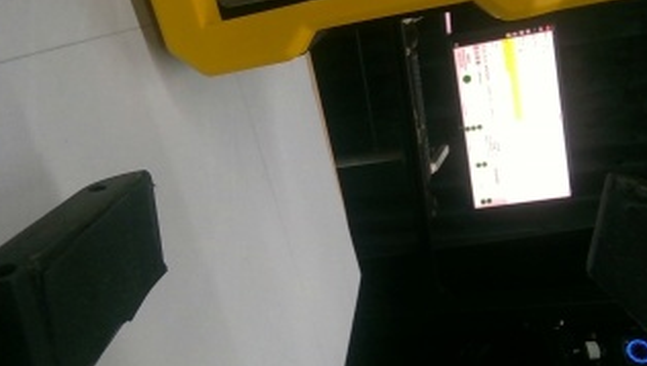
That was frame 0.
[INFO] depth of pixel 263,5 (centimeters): 15.2
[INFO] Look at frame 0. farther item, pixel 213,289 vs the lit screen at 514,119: lit screen at 514,119
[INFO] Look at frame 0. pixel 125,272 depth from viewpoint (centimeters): 7.3
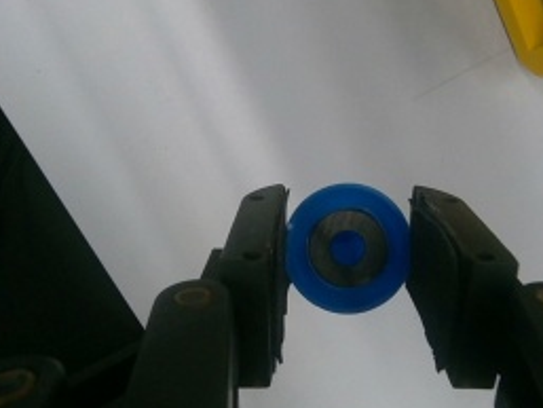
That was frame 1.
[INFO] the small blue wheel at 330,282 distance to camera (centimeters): 8.8
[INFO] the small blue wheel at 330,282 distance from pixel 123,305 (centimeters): 29.1
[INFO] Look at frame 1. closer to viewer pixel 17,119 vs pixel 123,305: pixel 17,119
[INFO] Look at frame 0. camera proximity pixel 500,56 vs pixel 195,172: pixel 195,172
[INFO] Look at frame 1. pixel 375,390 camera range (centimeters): 30.0
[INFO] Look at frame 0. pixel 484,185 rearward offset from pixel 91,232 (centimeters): 155.0
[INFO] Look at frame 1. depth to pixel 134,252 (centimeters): 28.4
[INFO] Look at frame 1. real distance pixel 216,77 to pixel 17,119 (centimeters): 11.4
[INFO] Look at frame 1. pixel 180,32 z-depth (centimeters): 26.2
